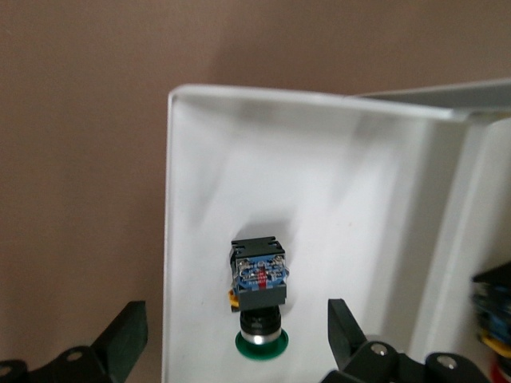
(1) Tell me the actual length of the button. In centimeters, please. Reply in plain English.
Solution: Looks like 8cm.
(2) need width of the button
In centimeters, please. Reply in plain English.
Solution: I'd put it at 4cm.
